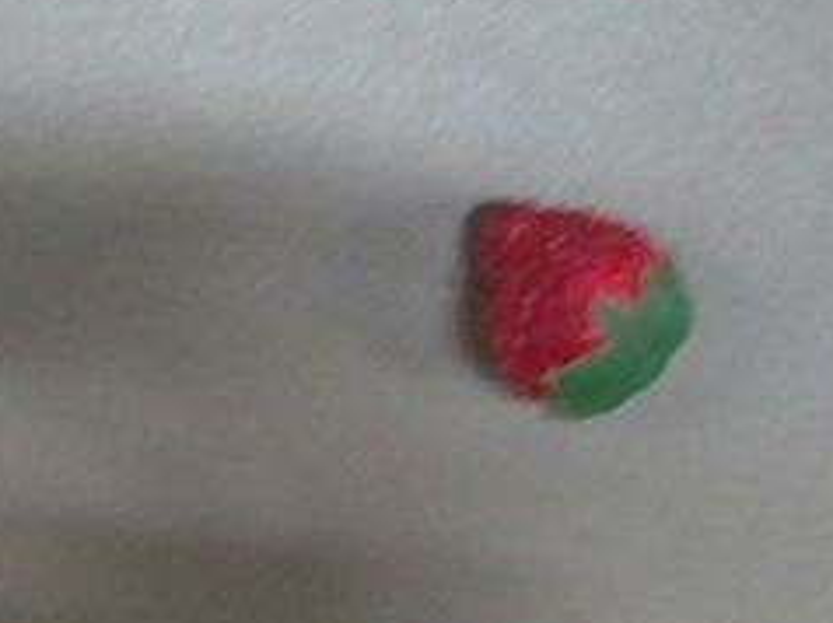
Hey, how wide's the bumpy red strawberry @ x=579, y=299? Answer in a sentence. The width of the bumpy red strawberry @ x=579, y=299 is 34 mm.
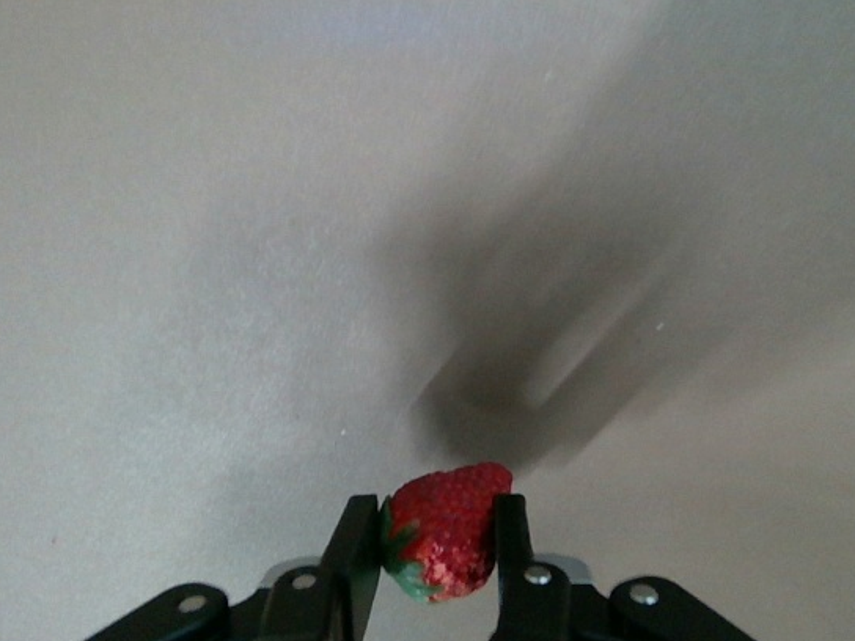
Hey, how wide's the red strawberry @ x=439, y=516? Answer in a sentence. The width of the red strawberry @ x=439, y=516 is 26 mm.
